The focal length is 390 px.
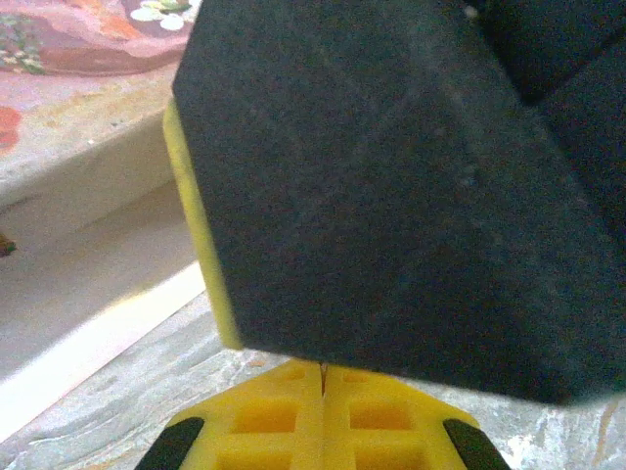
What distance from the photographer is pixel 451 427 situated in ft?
0.199

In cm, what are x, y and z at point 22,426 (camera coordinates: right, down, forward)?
(-8.7, 5.6, 11.2)

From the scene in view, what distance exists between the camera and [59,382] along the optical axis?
11.9cm

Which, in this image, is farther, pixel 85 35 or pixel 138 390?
pixel 85 35

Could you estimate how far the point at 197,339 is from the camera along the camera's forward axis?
132 mm

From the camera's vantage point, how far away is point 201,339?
13.2 centimetres

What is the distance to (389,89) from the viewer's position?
34mm

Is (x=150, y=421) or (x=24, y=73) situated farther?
(x=24, y=73)

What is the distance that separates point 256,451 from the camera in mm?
59

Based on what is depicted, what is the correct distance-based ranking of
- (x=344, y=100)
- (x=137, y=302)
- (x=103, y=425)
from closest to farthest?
1. (x=344, y=100)
2. (x=103, y=425)
3. (x=137, y=302)

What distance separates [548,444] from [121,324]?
15.2 centimetres

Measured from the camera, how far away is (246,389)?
74mm

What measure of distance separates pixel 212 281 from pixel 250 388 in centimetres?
3.5

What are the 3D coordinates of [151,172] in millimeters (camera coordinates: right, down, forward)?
(-73, -27, 166)

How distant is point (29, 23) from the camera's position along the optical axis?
191 millimetres

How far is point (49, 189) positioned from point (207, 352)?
92 millimetres

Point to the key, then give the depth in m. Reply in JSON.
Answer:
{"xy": [319, 377], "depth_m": 0.079}

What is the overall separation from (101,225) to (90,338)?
45 millimetres
